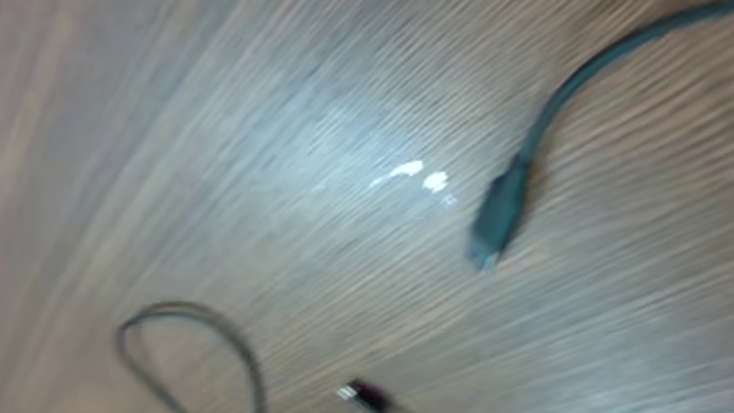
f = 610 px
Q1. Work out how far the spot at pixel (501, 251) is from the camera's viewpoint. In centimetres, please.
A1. 22.3 centimetres from the camera.

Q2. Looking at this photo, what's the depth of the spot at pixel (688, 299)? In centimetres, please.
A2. 19.4 centimetres.

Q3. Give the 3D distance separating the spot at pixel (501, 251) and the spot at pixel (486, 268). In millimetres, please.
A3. It's about 10 millimetres.

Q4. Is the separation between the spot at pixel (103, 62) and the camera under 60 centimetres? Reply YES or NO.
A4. YES

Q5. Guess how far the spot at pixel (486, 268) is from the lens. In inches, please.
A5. I'd estimate 9.0 inches.

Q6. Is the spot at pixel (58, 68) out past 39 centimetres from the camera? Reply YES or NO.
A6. NO

